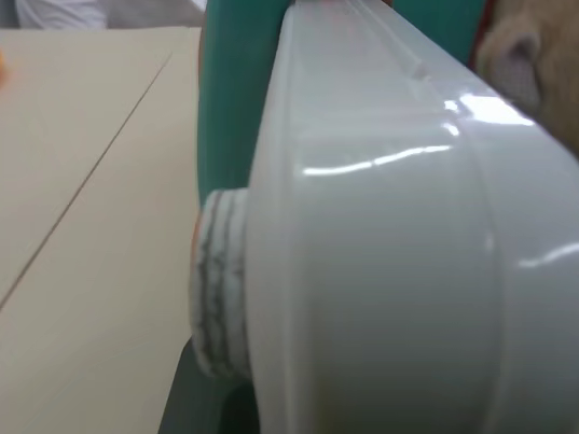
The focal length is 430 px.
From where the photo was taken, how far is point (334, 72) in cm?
8.1

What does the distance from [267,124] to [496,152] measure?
1.33 inches

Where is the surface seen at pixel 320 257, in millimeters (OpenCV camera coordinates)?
(4, 5, 50)

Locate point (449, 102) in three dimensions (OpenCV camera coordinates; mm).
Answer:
(27, -19, 71)

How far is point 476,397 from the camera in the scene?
0.05 m

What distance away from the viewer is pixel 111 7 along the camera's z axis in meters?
0.82

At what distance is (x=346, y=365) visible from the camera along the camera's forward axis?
4.9cm

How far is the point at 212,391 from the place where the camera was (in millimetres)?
66

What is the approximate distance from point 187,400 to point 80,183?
14.07 inches

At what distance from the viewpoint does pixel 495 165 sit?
56 mm

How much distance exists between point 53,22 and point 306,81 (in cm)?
94.9

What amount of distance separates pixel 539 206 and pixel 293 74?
4.9 cm

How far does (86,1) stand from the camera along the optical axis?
81.1 cm

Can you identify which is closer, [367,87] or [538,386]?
[538,386]

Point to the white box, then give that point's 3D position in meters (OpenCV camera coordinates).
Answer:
(401, 243), at (0.013, 0.003, 0.051)

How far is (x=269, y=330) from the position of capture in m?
0.05

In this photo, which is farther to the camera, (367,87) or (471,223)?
(367,87)
